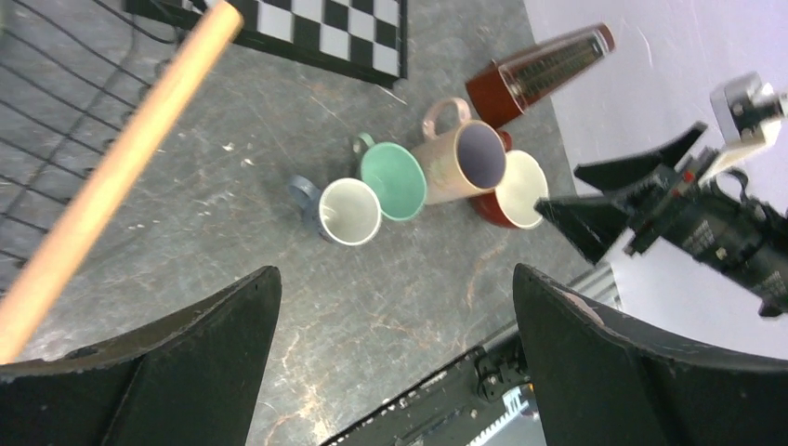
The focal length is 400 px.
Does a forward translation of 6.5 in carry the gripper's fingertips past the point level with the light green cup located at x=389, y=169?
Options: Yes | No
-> No
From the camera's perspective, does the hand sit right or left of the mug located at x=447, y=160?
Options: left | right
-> left
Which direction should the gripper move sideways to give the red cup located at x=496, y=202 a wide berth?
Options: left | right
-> left
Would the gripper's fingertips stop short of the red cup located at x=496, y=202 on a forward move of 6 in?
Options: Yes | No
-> Yes
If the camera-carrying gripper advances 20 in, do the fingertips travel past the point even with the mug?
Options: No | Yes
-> Yes
